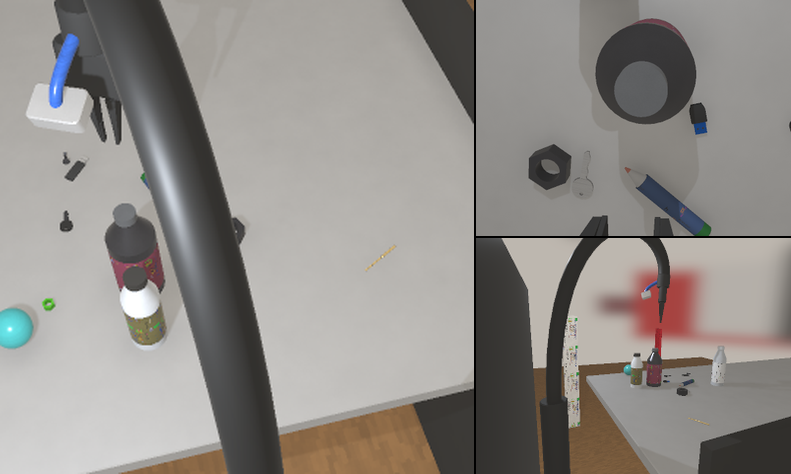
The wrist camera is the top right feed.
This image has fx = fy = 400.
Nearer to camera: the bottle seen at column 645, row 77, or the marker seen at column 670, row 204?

the bottle

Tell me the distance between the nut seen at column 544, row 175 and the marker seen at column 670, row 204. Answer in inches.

5.3 inches

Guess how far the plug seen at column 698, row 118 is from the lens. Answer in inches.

15.4 inches

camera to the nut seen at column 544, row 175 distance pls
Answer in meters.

0.419 meters

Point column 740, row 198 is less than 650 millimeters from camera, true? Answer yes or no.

yes

